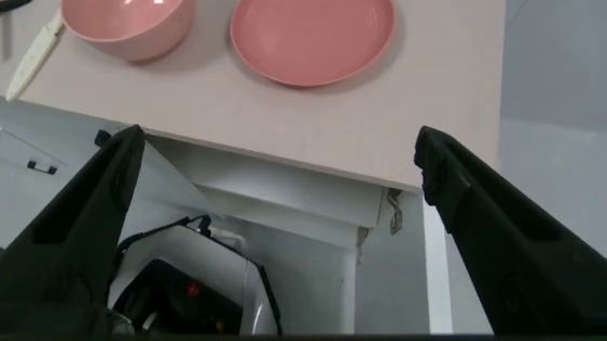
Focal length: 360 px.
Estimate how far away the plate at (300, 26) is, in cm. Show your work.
Physical span ≈ 16.8 cm
Edge pixels: (233, 43), (393, 3)
Span in the image = √((393 − 233)² + (43 − 3)²) = 165 px
Distance = focal length × physical span ÷ span in the image = 360 × 16.8 ÷ 165 = 36.7 cm
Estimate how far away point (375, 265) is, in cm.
59.2
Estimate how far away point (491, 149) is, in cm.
29.9
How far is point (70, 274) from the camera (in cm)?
7.2
